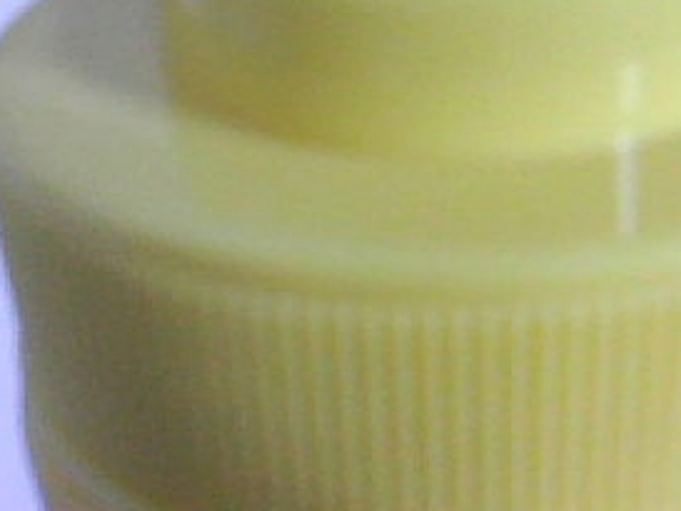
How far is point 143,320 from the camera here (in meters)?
0.06

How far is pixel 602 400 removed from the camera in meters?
0.06

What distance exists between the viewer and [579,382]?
5.9 cm

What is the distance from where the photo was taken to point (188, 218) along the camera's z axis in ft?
0.20

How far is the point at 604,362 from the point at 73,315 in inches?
1.11

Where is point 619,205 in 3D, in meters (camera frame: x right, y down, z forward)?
(0.014, -0.003, 0.061)

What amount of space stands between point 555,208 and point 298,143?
1.5 cm

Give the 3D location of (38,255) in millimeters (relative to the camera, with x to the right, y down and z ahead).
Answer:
(-16, 0, 67)

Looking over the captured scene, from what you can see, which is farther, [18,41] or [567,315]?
[18,41]

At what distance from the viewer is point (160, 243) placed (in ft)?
0.20

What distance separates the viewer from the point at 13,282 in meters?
0.07

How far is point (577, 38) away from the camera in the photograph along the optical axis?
6.3 centimetres

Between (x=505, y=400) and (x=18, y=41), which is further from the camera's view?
(x=18, y=41)

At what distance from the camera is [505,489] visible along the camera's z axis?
6.2cm

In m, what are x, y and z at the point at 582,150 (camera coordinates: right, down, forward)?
(0.013, -0.006, 0.065)

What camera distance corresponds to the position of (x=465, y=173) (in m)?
0.06
